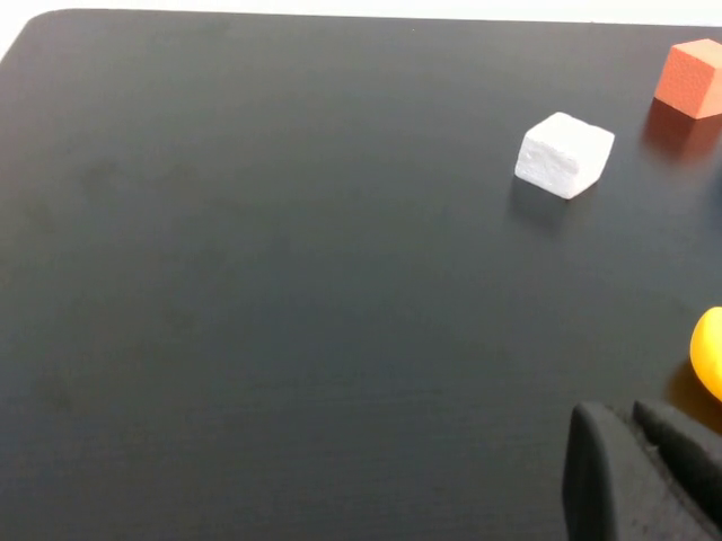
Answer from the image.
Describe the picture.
A dark tabletop holds a white block, an orange block and a partly visible rounded yellow object, with dark gripper fingers at the lower right.

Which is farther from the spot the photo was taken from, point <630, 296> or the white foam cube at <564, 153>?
the white foam cube at <564, 153>

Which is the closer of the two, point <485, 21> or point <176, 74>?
point <176, 74>

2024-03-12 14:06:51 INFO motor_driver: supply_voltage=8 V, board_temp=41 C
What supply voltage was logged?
8 V

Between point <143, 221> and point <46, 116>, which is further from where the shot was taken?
point <46, 116>

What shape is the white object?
Roughly a cube

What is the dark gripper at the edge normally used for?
It is used for grasping and picking up objects.

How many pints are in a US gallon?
There are eight US pints in a US gallon.

